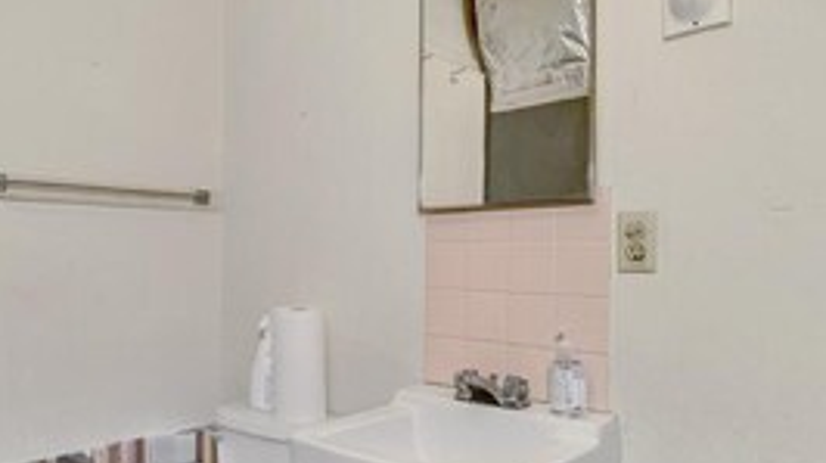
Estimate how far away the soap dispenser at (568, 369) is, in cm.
146.9
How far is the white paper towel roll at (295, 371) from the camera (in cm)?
192.4
